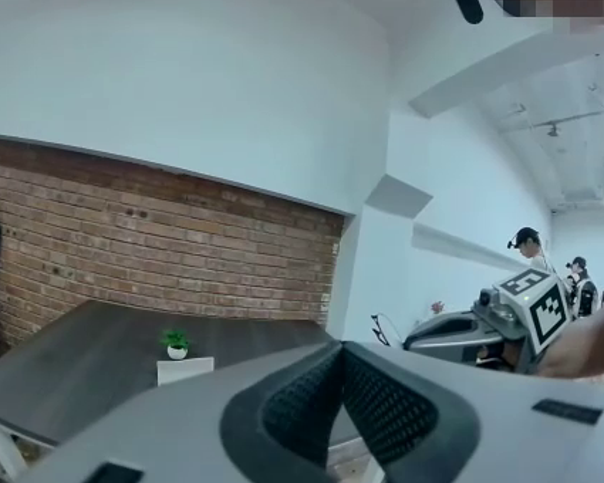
| the case located at (186, 368) vs the spot at pixel (309, 198) closest | The case located at (186, 368). |
| point-to-point distance the case located at (186, 368)–the spot at pixel (378, 225) | 1.097 meters. |
| deeper of the spot at pixel (434, 266) and the spot at pixel (186, 314) | The spot at pixel (434, 266). |
| the spot at pixel (364, 40) z distance from camera | 1.175 meters. |
| true distance the spot at pixel (186, 314) to the spot at pixel (364, 40) | 2.108 meters. |
| camera-to-spot at pixel (378, 225) distance | 1.173 meters. |
